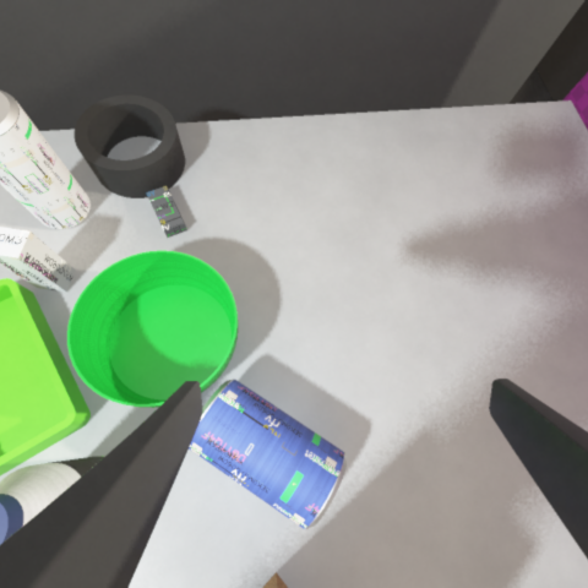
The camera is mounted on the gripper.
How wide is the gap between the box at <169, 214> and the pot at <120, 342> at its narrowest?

~0.052 m

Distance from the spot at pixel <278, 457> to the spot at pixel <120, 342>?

~0.192 m

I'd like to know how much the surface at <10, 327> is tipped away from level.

~0°

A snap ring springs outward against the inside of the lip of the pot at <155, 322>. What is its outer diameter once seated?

~0.131 m

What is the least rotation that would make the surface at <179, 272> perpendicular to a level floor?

~10°

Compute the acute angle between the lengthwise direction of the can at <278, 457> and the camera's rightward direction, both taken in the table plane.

~33°

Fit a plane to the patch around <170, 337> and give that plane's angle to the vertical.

~90°

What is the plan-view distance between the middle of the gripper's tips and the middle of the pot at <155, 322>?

~0.143 m

